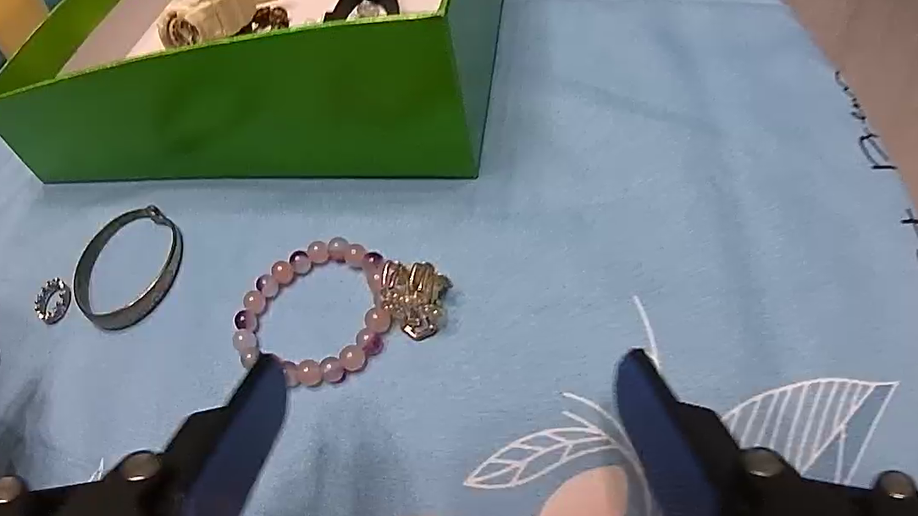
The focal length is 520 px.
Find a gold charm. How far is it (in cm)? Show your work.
Pixel: (412, 291)
Opposite edges: (380, 295), (440, 304)
Apparent span = sqrt((440 - 380)^2 + (304 - 295)^2) = 61 px
Physical span: about 1.9 cm
Depth = focal length * physical span / apparent span = 520 * 1.9 / 61 = 16.2 cm
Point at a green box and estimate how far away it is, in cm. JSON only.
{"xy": [370, 96], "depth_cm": 16.7}
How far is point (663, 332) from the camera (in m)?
0.15
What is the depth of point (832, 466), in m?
0.11
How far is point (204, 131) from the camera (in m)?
0.19
